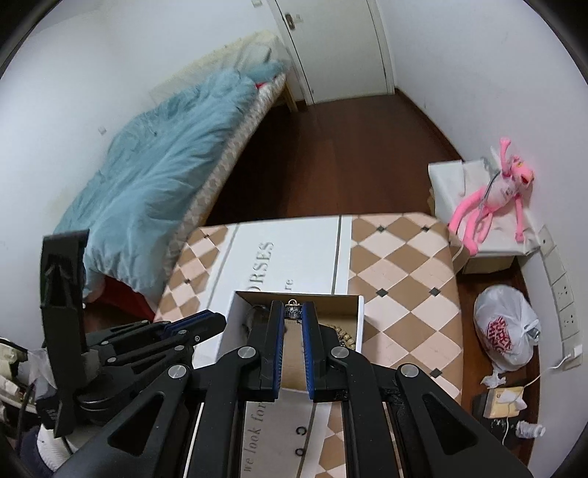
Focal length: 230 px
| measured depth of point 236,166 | 1597 millimeters |
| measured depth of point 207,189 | 683 millimeters |
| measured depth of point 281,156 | 1486 millimeters |
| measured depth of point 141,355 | 115 millimeters |
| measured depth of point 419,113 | 1306 millimeters |
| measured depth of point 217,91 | 1096 millimeters |
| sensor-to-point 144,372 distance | 96 millimeters |
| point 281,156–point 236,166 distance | 365 millimeters |
